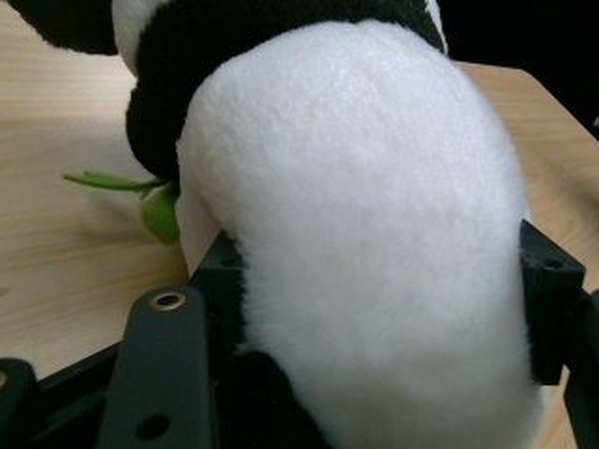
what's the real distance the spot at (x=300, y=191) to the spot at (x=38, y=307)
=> 14 cm.
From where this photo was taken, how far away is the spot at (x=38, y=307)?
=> 16 cm.
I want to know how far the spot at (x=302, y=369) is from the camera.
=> 8 cm.
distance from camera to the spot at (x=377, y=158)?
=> 8 cm.
